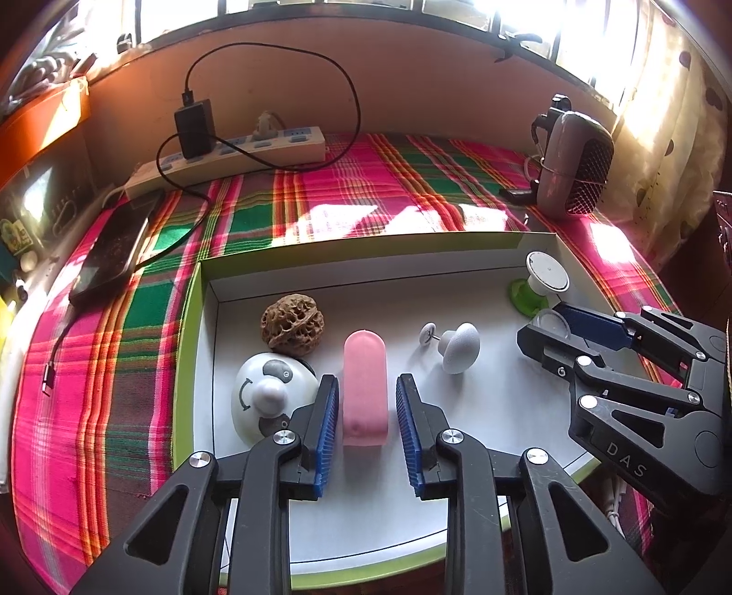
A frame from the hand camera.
- depth of the spot at (159, 421): 11 cm
- the spot at (437, 372) vs the spot at (315, 409) nearer: the spot at (315, 409)
- dist the spot at (159, 421) to the spot at (592, 303): 27 cm
